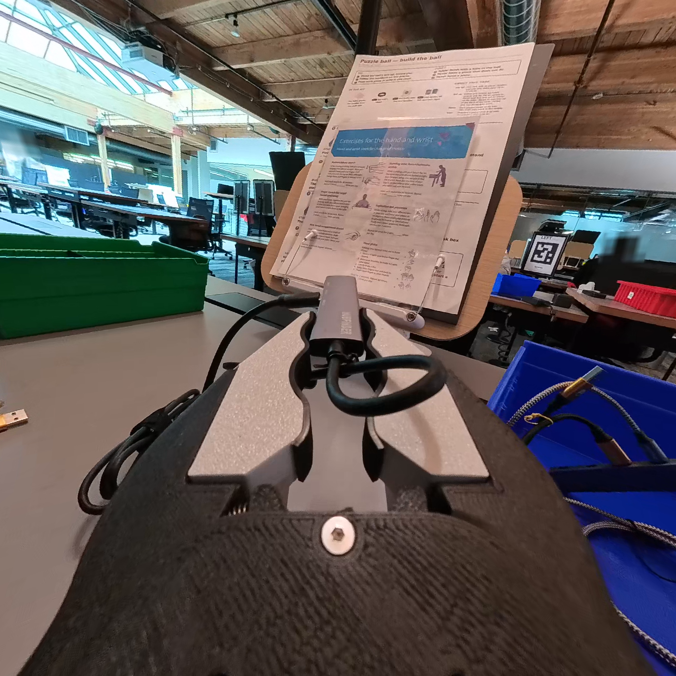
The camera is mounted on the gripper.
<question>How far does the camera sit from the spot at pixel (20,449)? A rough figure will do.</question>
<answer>0.21 metres</answer>
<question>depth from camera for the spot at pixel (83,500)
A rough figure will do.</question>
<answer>0.17 metres</answer>
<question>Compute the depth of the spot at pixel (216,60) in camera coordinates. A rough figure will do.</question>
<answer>4.85 metres</answer>
